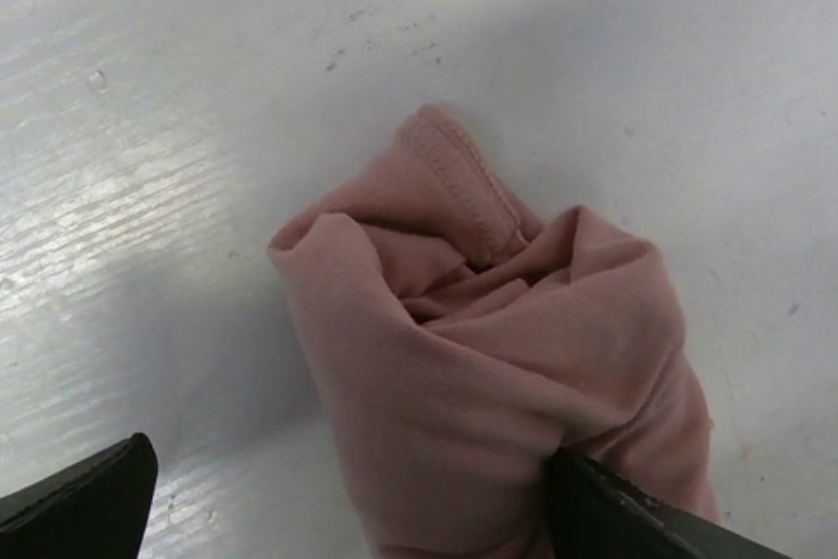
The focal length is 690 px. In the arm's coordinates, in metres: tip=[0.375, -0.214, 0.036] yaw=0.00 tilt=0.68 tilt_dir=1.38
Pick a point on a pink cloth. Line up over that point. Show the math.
Pink cloth: pixel (479, 337)
Where the gripper would land: (347, 459)
Gap right in the picture ≈ 0.024 m
Gap up in the picture ≈ 0.029 m
Picture right, in the arm's axes = (cos(yaw), sin(yaw)) = (cos(0.00), sin(0.00)) = (1.000, 0.000)
Picture up, in the arm's axes = (-sin(yaw), cos(yaw)) = (0.000, 1.000)
Move = gap right × picture right + gap up × picture up = 0.024 × (1.000, 0.000) + 0.029 × (0.000, 1.000) = (0.024, 0.029) m
New position = tip + move = (0.375, -0.214) + (0.024, 0.029) = (0.399, -0.185) m
Distance to move = √(0.024² + 0.029²) = 0.038 m
Lined up before moving (within 0.02 m)? 0.038 ≥ 0.02, so no
